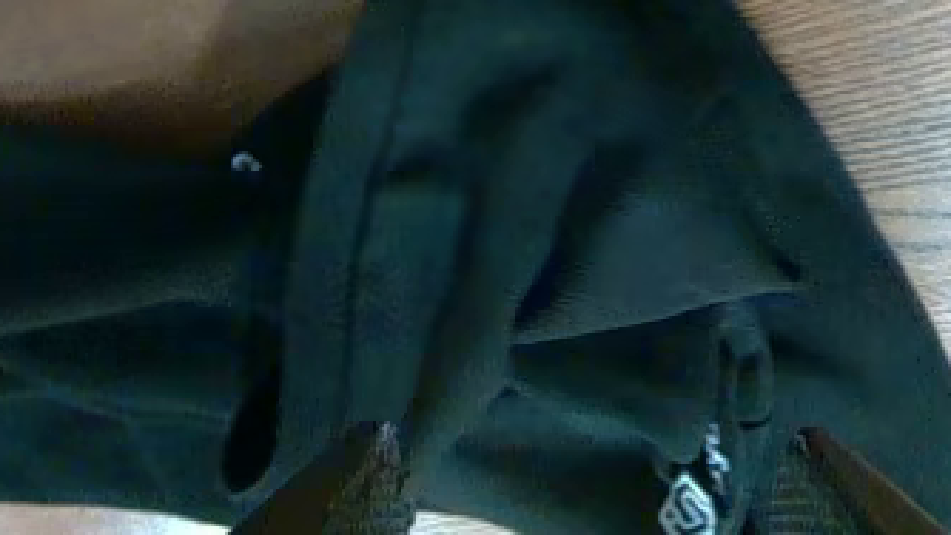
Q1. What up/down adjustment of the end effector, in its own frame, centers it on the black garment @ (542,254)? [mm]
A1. Down: 38mm

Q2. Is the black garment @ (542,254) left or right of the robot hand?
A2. Left

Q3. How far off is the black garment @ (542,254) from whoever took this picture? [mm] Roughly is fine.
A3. 205mm

